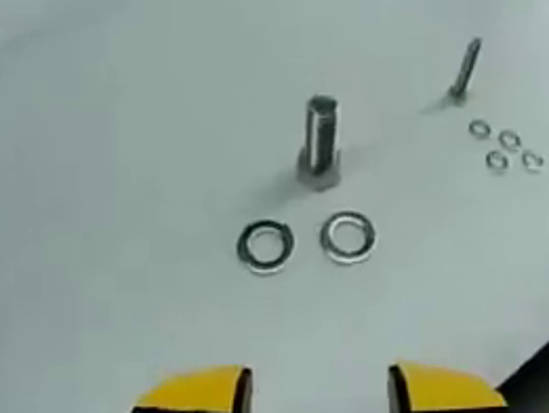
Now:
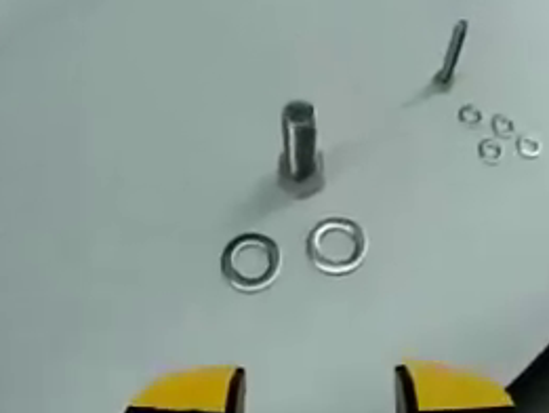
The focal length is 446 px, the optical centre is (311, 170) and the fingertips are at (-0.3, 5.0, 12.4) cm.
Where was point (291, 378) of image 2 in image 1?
[297, 364]
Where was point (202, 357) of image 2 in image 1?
[210, 348]
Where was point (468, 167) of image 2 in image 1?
[475, 176]
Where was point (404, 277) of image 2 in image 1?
[411, 272]
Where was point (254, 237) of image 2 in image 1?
[270, 224]
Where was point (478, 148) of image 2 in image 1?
[486, 159]
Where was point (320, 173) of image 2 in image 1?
[337, 170]
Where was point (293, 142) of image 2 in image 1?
[315, 135]
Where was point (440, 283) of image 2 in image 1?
[443, 281]
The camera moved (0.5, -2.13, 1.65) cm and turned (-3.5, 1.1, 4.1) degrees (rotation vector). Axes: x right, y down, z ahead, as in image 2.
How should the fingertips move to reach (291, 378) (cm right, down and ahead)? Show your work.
In image 1: (297, 364)
Lens distortion: too large to triangulate
Depth ≈ 23.0 cm
Right of the camera ≈ -1.1 cm
Down from the camera ≈ 11.6 cm
Offset = (right, down, depth) - fingertips = (-1.1, 11.6, 23.0) - (-0.3, 5.0, 12.4) = (-0.8, 6.6, 10.6) cm
Between the fingers? no
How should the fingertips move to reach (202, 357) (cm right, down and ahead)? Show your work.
In image 1: (210, 348)
Lens distortion: too large to triangulate
Depth ≈ 23.5 cm
Right of the camera ≈ -6.2 cm
Down from the camera ≈ 10.7 cm
Offset = (right, down, depth) - fingertips = (-6.2, 10.7, 23.5) - (-0.3, 5.0, 12.4) = (-5.9, 5.7, 11.1) cm
Between the fingers? no
